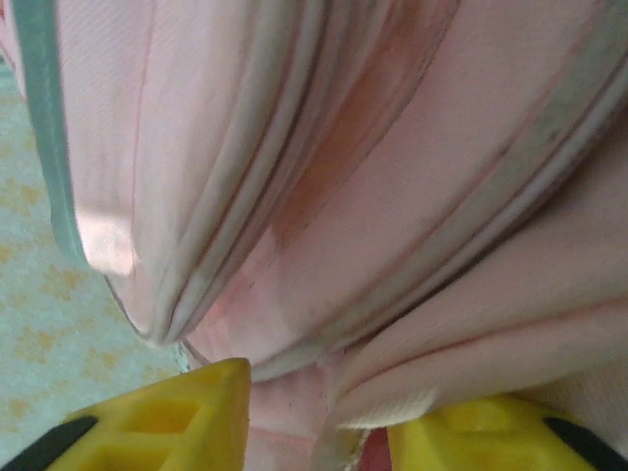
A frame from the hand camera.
(1) how far away is pixel (11, 322) from the camera in this shot
Solution: 0.549 m.
(2) How far is pixel (0, 129) from where the picture was taken?
Solution: 0.570 m.
(3) Camera distance of pixel (498, 426)?
Solution: 0.067 m.
(4) Depth comparison between pixel (565, 411) and pixel (22, 178): which is farther?
Solution: Pixel (22, 178).
(5) Between pixel (0, 129) and pixel (11, 322), how far is it?
Solution: 0.287 m.
(6) Tell me how far into the scene pixel (517, 343) sits, measured from the camera.
Solution: 0.062 m.
(7) How much distance separates the camera from pixel (5, 195)?
Solution: 0.564 m.
